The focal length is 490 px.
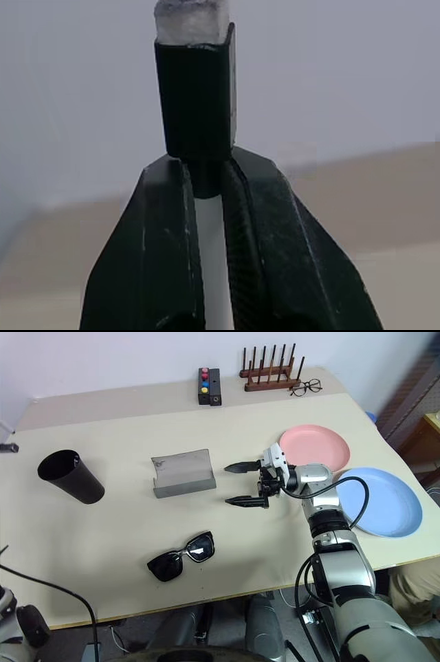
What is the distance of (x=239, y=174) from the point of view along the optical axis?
0.090 meters

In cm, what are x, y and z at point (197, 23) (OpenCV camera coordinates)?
(-0.4, -2.5, 8.3)

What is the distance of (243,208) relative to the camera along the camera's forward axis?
0.078 metres

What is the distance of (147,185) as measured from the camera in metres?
0.088

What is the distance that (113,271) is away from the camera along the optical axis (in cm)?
6.7

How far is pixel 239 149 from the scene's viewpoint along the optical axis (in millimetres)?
98

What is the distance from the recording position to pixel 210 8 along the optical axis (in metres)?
0.082

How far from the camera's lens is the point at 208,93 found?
8.8 cm

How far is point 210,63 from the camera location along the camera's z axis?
0.281 feet

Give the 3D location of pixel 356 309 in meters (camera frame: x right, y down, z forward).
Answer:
(0.017, 0.018, 0.064)

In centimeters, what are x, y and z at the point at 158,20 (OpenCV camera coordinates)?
(-1.1, -2.6, 8.4)

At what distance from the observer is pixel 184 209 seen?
80mm
